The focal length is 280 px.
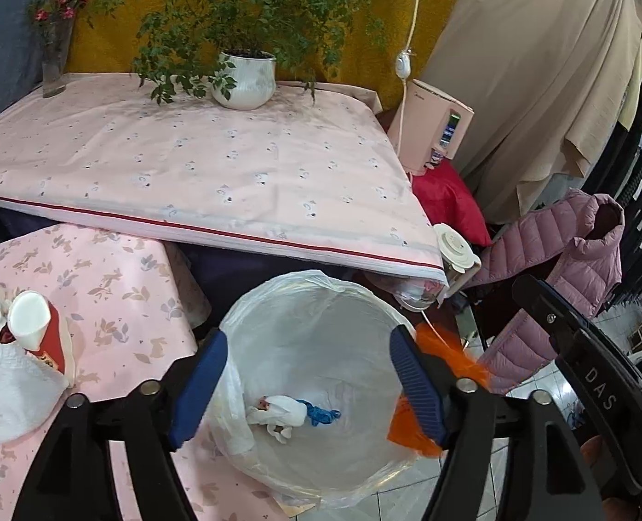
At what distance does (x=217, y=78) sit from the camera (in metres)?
0.50

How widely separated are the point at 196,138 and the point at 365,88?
0.58m

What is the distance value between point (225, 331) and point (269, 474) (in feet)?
0.47

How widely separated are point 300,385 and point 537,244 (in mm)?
697

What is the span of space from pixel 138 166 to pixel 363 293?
1.292 ft

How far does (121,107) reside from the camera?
48.8 centimetres

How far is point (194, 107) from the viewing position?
21.85 inches

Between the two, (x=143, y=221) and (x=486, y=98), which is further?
(x=486, y=98)

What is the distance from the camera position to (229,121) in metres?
0.54

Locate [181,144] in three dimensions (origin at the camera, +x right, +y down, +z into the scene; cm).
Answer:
(-25.0, -21.0, 43.8)

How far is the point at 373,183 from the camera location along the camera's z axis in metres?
0.52

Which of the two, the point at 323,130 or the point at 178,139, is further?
the point at 323,130

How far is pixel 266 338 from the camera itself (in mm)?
381

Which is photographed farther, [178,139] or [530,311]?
[178,139]

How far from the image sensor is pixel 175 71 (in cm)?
43.1

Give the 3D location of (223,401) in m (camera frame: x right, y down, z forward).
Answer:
(-0.086, 0.127, 0.220)

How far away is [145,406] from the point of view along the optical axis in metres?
0.06
